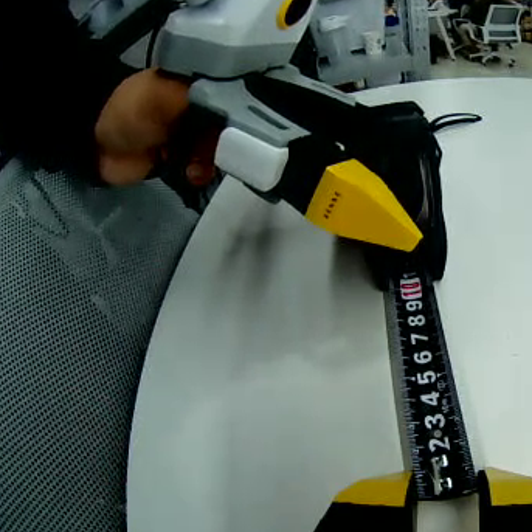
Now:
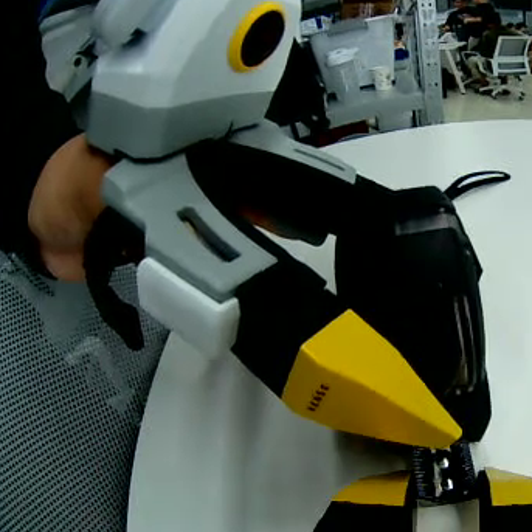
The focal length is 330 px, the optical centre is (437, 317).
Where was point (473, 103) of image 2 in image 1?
[463, 69]
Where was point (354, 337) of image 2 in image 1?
[357, 170]
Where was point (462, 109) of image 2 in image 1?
[452, 74]
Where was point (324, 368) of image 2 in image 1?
[339, 178]
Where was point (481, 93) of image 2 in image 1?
[471, 60]
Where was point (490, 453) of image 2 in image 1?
[453, 290]
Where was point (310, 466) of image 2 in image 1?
[312, 308]
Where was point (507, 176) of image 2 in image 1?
[480, 117]
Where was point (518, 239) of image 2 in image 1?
[483, 160]
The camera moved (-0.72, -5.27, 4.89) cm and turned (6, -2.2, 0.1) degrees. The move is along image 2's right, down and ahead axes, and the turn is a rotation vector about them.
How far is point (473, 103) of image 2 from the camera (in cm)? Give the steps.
In image 1: (463, 69)
Lens distortion: too large to triangulate
Depth by eye: about 307.3 cm
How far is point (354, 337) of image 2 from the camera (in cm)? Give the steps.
In image 1: (357, 170)
Lens distortion: too large to triangulate
Depth by eye: about 8.2 cm
